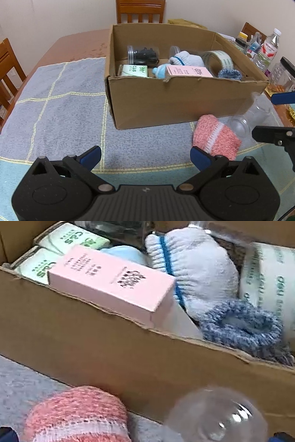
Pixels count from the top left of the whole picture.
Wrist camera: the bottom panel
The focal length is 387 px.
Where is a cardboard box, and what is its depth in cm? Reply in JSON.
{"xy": [65, 336], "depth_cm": 22.0}
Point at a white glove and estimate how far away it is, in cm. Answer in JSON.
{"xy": [199, 269], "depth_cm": 29.7}
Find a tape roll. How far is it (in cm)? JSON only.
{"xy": [282, 290], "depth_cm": 25.3}
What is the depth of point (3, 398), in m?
0.27
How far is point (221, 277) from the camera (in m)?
0.29
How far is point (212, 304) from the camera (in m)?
0.30
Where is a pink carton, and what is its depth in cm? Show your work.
Pixel: (111, 284)
Endpoints: (57, 261), (172, 307)
Size in the image = sqrt((172 - 57)^2 + (307 - 261)^2) = 124 px
True size ≈ 8.5 cm
Depth = focal length * true size / size in the image = 387 * 8.5 / 124 = 26.5 cm
